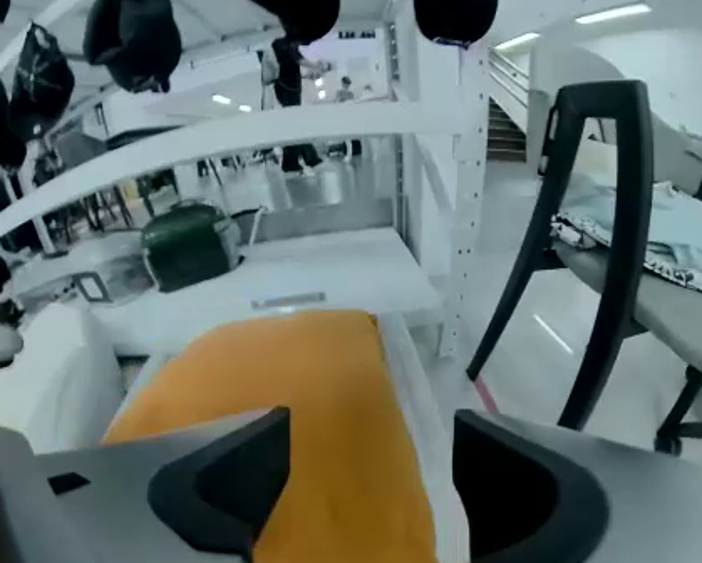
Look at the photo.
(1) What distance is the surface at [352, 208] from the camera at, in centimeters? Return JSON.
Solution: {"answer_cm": 104.7}
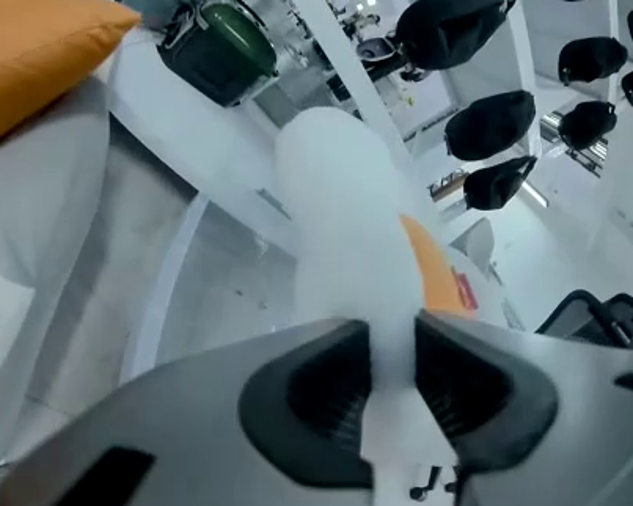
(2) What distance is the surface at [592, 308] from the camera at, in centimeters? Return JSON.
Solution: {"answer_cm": 52.2}
